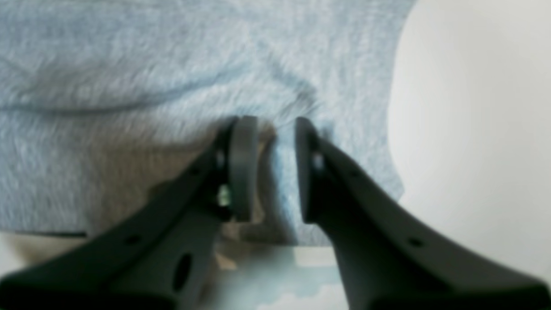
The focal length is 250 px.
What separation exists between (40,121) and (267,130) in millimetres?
99

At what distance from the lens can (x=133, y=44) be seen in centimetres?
10.9

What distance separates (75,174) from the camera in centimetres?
10.9

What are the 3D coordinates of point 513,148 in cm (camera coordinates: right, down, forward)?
(18.0, -0.5, 18.4)

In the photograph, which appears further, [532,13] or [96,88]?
[532,13]

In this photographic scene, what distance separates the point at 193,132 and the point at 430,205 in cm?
16.3

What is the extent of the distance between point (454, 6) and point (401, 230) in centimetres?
17.9

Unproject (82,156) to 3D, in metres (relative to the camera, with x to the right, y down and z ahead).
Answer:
(-0.087, 0.001, 0.109)

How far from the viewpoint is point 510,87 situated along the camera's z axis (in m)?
0.179

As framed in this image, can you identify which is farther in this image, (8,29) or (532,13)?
(532,13)

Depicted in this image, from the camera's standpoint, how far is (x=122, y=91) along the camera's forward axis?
108 millimetres

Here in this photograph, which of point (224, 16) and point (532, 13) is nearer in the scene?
point (224, 16)

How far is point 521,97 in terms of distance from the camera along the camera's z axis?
182 mm

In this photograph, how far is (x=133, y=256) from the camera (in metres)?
0.052

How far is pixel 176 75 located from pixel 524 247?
28.3cm

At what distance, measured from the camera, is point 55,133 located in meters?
0.106

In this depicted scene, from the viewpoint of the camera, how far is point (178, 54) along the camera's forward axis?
4.37 inches

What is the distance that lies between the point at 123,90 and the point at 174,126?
2.6cm

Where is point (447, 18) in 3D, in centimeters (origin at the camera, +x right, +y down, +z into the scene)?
(11.4, -9.1, 16.1)

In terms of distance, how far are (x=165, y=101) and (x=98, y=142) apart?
0.035m

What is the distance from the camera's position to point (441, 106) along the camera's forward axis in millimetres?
166
